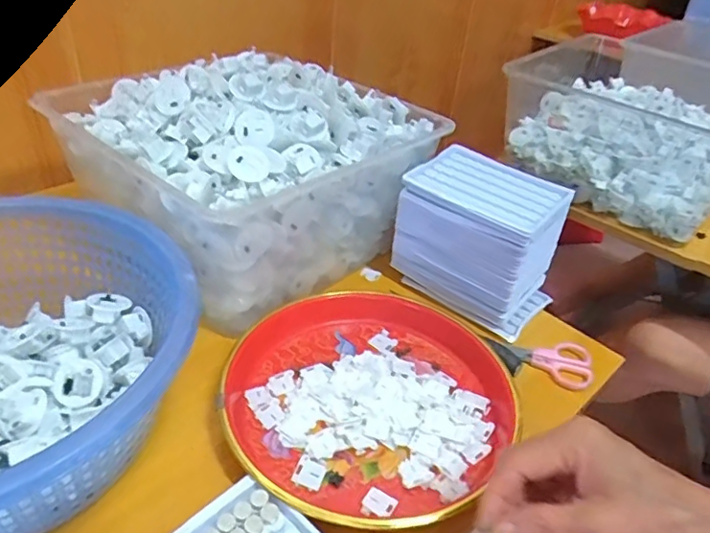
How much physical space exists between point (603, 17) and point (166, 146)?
1.18m

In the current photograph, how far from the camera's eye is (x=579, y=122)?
748mm

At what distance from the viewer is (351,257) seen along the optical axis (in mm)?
568

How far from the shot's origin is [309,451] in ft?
1.29

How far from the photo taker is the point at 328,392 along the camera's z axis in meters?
0.44

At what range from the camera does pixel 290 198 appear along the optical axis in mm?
433

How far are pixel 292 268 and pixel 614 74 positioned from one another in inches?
25.31

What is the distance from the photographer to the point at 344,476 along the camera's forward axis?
38.6 cm

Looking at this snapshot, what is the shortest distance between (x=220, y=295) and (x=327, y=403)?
0.12 meters

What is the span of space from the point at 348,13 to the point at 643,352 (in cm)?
88.1

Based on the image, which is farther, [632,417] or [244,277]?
[632,417]

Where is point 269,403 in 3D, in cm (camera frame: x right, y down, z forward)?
(-6.6, 10.5, 42.8)

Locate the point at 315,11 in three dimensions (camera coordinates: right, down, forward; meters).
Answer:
(-0.064, -0.416, 0.906)

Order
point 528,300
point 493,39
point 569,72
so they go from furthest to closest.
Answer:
point 493,39
point 569,72
point 528,300

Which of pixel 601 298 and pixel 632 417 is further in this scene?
pixel 601 298

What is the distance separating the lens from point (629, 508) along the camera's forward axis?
0.28 metres

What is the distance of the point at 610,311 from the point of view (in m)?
1.34

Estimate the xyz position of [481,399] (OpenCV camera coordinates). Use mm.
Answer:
(102, 107, 447)

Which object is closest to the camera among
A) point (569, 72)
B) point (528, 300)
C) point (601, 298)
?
point (528, 300)

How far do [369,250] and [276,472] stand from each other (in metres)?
0.27

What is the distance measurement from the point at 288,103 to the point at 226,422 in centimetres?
28.3

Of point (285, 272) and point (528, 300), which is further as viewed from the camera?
point (528, 300)

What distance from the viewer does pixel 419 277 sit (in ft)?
1.82
